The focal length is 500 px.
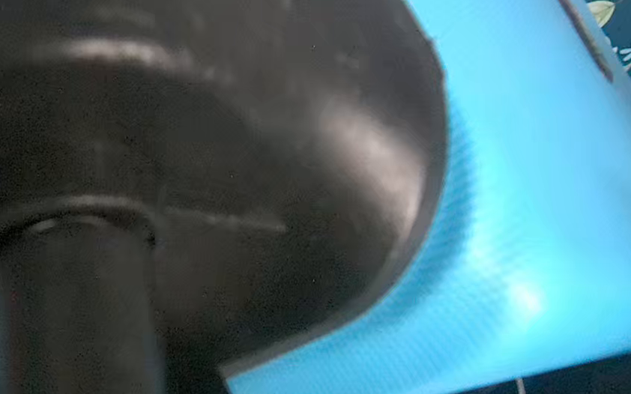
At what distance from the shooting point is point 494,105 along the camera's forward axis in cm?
9.4

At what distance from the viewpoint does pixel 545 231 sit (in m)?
0.090

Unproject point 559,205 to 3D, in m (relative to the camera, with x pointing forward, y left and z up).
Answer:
(0.098, -0.036, -0.002)

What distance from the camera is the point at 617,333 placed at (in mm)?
121

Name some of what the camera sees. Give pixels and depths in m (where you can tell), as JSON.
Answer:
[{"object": "luggage", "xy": [460, 53], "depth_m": 0.092}, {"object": "black stem", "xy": [74, 375]}]

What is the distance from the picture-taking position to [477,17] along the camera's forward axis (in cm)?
10.6

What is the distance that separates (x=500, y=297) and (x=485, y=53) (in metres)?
0.040

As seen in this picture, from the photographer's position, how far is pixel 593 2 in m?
0.670

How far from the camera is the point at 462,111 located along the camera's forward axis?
0.084 m

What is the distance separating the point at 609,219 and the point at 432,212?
2.17 inches

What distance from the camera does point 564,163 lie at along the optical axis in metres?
0.108

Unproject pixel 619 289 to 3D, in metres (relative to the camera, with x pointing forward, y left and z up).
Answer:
(0.112, -0.050, -0.016)

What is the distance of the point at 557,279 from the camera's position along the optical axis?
9.1 cm
